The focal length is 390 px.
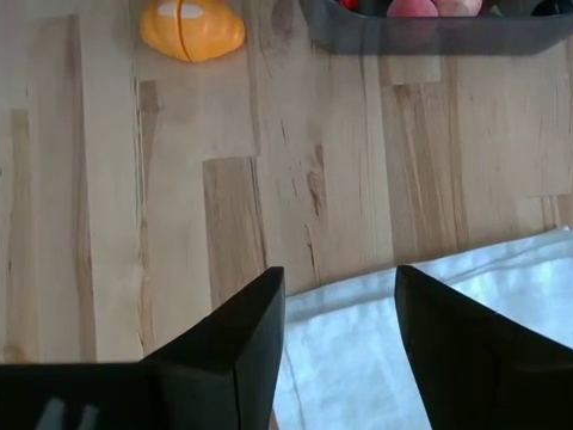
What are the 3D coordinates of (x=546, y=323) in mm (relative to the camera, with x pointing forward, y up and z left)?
(244, -71, -171)

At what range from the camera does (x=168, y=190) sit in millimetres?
286

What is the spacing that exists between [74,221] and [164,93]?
0.11 m

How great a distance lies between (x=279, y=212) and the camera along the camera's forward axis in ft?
0.91

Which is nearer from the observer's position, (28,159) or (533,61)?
(533,61)

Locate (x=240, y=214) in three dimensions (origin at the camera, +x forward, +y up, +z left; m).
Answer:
(0.280, 0.000, 0.032)

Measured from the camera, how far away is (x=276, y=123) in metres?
0.28

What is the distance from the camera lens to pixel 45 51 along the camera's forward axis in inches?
11.84

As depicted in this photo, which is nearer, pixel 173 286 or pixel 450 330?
pixel 450 330

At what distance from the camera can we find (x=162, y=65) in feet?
0.95

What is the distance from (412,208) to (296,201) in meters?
0.08

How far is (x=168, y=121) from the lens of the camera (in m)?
0.29

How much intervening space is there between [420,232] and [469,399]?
0.21 m

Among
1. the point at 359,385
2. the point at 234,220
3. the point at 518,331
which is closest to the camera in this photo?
the point at 518,331

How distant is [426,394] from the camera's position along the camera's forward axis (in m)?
0.08

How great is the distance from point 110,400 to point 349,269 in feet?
0.79

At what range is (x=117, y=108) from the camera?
0.29 metres

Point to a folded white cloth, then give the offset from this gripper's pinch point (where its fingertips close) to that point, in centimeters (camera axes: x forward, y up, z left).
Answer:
[540,299], offset (13.5, -3.6, -15.0)
